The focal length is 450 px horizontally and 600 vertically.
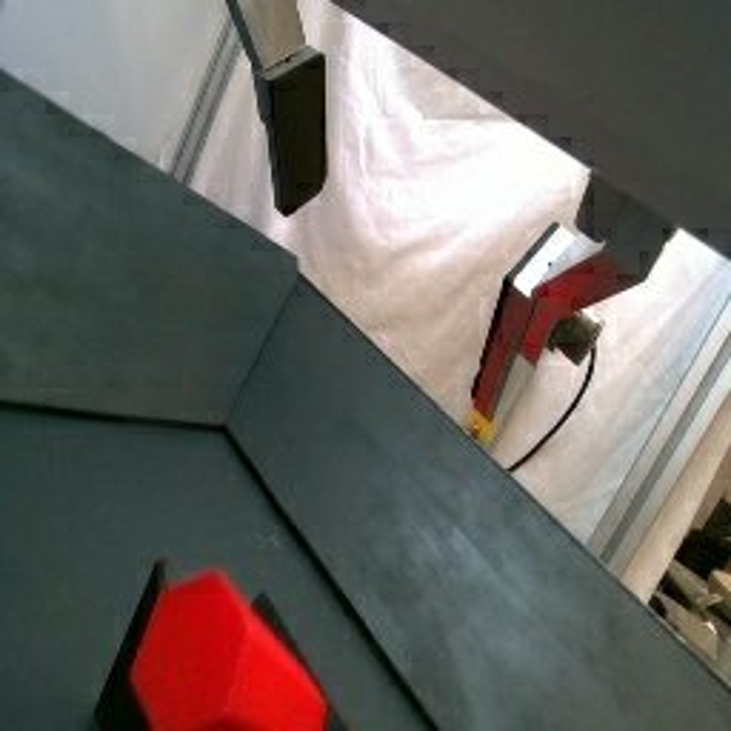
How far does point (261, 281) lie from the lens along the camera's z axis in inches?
23.47

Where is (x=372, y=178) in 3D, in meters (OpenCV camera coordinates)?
(0.024, -0.220, 0.689)

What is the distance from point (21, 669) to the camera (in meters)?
0.223

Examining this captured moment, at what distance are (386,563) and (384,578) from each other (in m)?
0.011

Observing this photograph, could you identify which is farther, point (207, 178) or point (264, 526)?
point (207, 178)

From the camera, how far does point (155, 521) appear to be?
0.355 meters

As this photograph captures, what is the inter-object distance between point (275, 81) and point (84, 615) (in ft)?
0.853

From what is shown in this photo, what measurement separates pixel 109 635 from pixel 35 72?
0.840 meters

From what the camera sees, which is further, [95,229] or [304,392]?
[304,392]

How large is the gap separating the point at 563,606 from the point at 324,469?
0.831ft

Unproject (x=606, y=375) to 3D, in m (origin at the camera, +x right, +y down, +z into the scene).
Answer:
(0.302, 0.006, 0.537)

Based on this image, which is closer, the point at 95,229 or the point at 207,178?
the point at 95,229

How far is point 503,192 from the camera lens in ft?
1.941

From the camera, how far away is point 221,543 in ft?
1.251

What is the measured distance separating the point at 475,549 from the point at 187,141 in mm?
909

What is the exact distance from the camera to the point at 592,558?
438 millimetres

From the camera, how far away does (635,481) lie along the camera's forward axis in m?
0.489

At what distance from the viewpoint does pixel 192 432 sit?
0.487 metres

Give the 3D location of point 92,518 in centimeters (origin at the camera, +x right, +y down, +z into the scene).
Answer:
(-18.9, 8.1, 31.8)

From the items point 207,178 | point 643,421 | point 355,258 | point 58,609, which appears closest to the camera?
point 58,609

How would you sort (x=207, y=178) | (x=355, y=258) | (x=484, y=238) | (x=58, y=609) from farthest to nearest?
1. (x=207, y=178)
2. (x=355, y=258)
3. (x=484, y=238)
4. (x=58, y=609)

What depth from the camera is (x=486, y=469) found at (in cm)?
48.9

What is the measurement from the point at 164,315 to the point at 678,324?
572 millimetres
